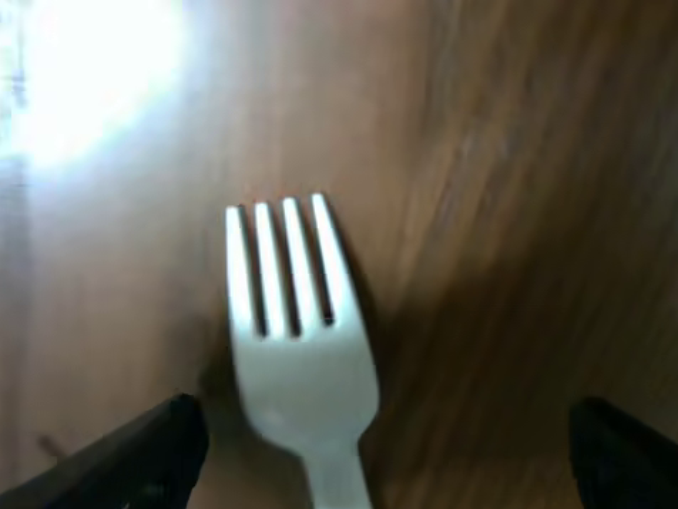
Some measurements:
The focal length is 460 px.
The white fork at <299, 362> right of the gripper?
No.

